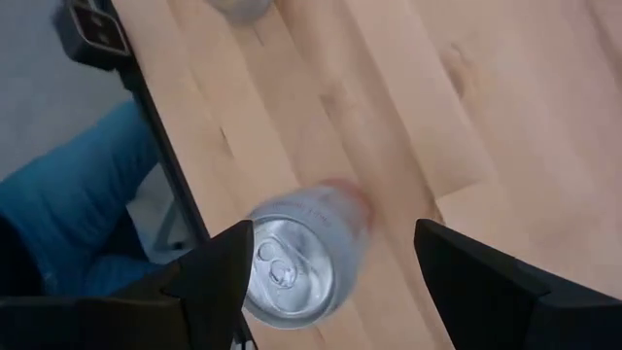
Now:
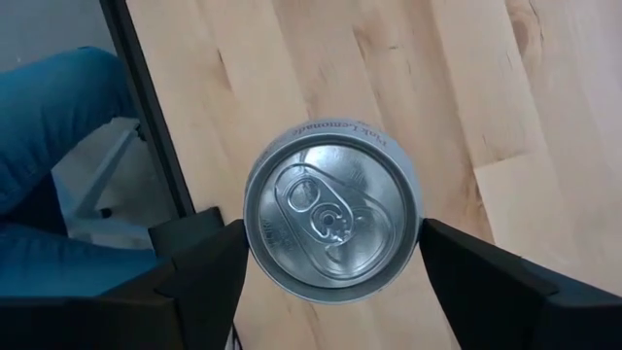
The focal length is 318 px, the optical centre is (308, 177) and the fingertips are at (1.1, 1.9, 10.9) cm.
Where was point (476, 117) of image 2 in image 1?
[430, 155]
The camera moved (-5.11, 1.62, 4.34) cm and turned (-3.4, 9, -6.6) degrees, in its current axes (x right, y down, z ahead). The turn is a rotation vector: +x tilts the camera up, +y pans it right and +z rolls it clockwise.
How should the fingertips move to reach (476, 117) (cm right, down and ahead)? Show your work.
Same point in image 1: (430, 155)
Lens distortion: small
With the camera's turn undone = (430, 155) rotated by (3.4, -9, 6.6) degrees = (379, 148)
Disparity in x = 379 - 476 = -97 px
Pixels from centre = 379 - 308 = 71 px
Depth = (focal length * move right - pixels from centre * move ahead) / disparity = (318 * (-5.11) - 71 * 4.34) / (-97) = (-1624.98 - 308.14) / (-97) = -1933.12 / (-97) = 19.9 cm
Right of the camera ≈ 10.7 cm
Down from the camera ≈ -3.8 cm
From the fingertips = (right, down, depth) - fingertips = (10.7, -3.8, 19.9) - (1.1, 1.9, 10.9) = (9.6, -5.7, 9.0) cm
Between the fingers? no
